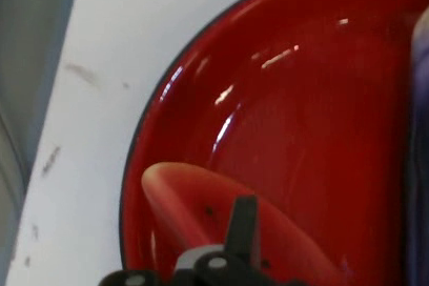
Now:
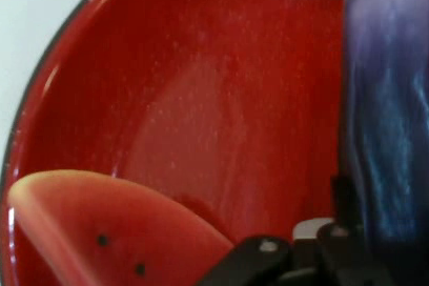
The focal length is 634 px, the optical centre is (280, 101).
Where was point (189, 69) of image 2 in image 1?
[277, 87]
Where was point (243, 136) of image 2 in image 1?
[314, 142]
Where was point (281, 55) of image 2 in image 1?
[350, 82]
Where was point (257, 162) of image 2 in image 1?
[322, 164]
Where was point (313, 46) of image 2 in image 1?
[377, 77]
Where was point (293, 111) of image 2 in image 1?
[356, 127]
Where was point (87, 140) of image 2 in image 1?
[193, 133]
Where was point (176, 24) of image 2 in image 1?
[270, 51]
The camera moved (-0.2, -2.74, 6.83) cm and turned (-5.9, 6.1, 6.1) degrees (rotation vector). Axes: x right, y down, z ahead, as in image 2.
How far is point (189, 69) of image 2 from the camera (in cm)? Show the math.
In image 1: (277, 87)
Lens distortion: small
Without the rotation = (277, 87) rotated by (5.9, -6.1, -6.1) degrees = (204, 25)
Disparity in y = 25 - 69 = -44 px
Pixels from centre = 25 - 101 = -76 px
Depth = (focal length × move down - pixels from centre × move ahead) / disparity = (634 × (-2.74) - (-76) × 6.83) / (-44) = (-1737.16 - (-519.08)) / (-44) = -1218.08 / (-44) = 27.7 cm
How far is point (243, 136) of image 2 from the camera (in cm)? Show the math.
In image 1: (314, 142)
Lens distortion: small
Without the rotation = (314, 142) rotated by (5.9, -6.1, -6.1) degrees = (247, 76)
Disparity in y = 76 - 136 = -60 px
Pixels from centre = 76 - 101 = -25 px
Depth = (focal length × move down - pixels from centre × move ahead) / disparity = (634 × (-2.74) - (-25) × 6.83) / (-60) = (-1737.16 - (-170.75)) / (-60) = -1566.41 / (-60) = 26.1 cm
